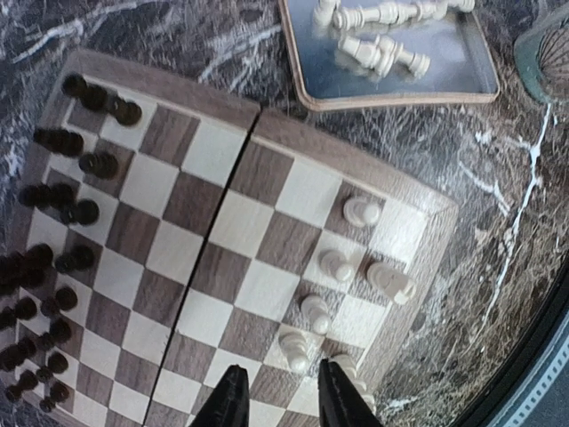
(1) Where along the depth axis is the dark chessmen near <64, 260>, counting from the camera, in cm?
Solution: about 14.0 cm
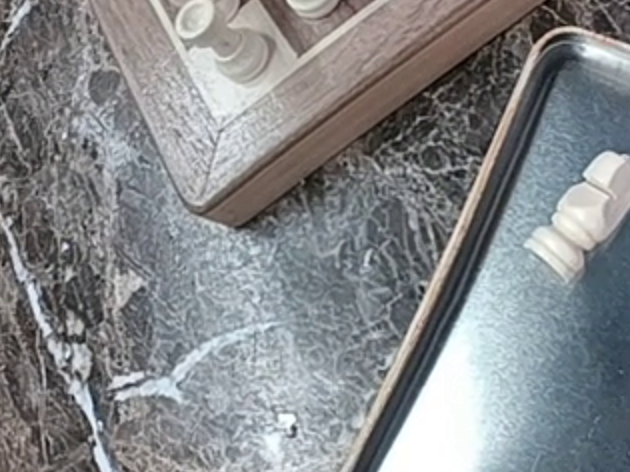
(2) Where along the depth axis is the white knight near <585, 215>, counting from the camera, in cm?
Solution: about 17.2 cm
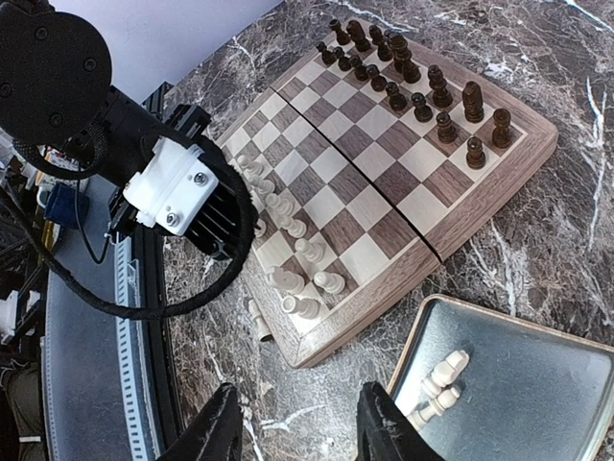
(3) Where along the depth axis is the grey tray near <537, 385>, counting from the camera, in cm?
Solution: about 17.1 cm
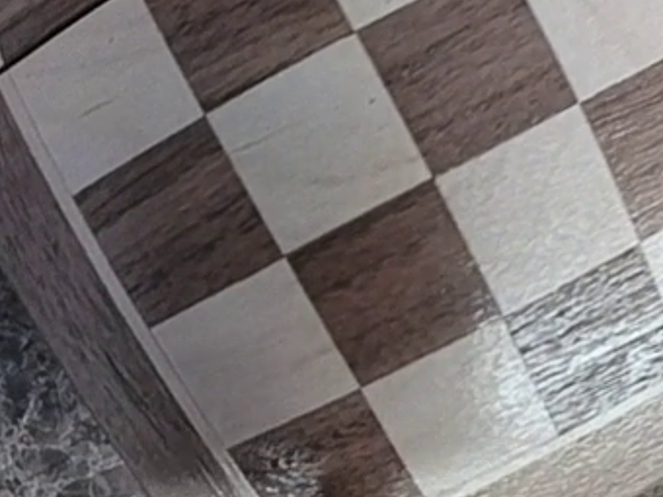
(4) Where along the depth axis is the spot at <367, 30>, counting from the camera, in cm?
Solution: about 11.4 cm
